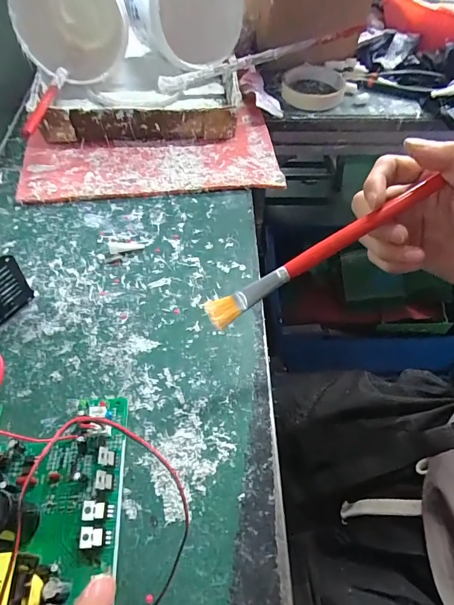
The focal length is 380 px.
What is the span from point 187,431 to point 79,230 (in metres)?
0.223

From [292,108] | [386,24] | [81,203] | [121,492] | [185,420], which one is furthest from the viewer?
[386,24]

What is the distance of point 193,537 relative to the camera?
0.764 feet

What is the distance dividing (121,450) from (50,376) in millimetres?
81

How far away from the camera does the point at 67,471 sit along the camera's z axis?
24.6cm

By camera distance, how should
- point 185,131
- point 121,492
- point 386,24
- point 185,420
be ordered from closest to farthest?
point 121,492
point 185,420
point 185,131
point 386,24

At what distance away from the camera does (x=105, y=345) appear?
0.302 m

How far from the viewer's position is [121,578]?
22.1 centimetres

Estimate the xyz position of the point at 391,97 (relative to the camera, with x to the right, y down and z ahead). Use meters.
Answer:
(0.225, -0.282, 0.523)

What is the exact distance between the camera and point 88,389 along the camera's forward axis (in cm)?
28.2

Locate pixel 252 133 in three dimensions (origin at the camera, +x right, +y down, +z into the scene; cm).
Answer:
(3.1, -20.7, 46.7)

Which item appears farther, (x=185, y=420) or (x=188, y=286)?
(x=188, y=286)

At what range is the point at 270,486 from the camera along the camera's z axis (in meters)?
0.251

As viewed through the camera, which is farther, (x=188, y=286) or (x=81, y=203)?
(x=81, y=203)

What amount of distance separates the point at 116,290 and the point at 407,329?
766 millimetres

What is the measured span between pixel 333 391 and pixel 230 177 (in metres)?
0.283

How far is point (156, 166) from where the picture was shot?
1.384ft

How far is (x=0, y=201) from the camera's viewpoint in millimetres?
388

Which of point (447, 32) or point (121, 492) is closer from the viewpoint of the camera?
point (121, 492)

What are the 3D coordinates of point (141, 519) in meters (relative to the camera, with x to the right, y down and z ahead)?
(-0.053, 0.135, 0.237)

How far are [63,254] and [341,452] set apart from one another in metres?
0.381

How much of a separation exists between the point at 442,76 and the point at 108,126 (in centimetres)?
46.5

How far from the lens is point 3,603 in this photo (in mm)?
180
